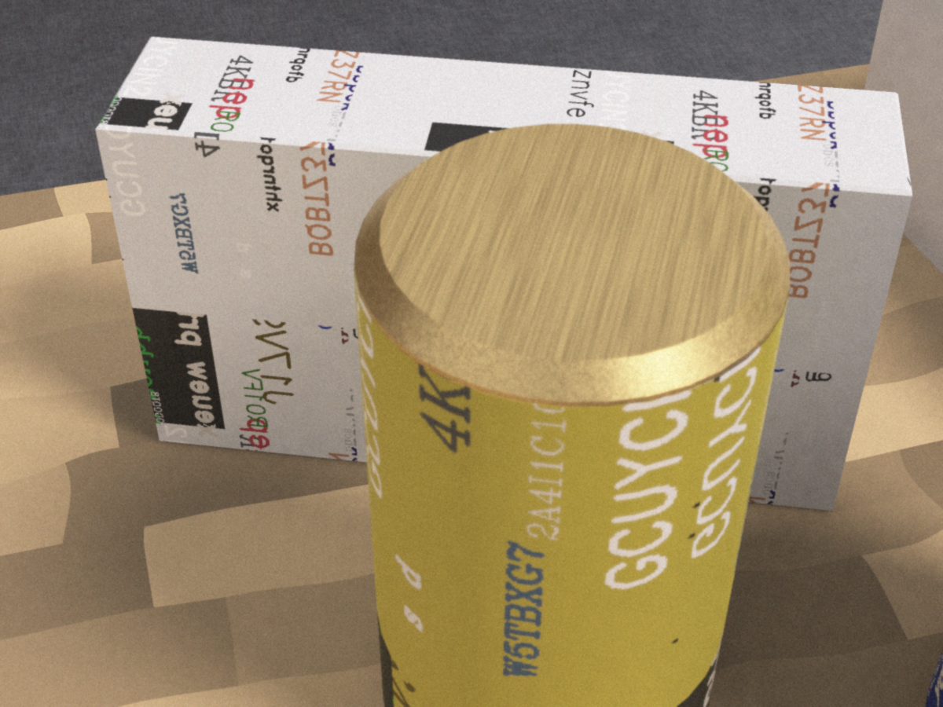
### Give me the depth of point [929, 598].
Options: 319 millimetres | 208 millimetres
319 millimetres

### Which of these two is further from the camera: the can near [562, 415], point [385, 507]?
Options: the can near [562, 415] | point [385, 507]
point [385, 507]

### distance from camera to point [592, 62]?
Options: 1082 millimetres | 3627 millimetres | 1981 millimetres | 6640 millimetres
1981 millimetres

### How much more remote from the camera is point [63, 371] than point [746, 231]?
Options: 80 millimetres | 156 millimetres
156 millimetres

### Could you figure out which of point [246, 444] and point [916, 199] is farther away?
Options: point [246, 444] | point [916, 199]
point [916, 199]

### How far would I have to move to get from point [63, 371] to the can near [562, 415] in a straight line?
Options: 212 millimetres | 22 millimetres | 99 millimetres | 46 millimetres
212 millimetres

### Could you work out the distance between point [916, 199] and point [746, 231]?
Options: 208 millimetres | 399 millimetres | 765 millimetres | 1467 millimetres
208 millimetres

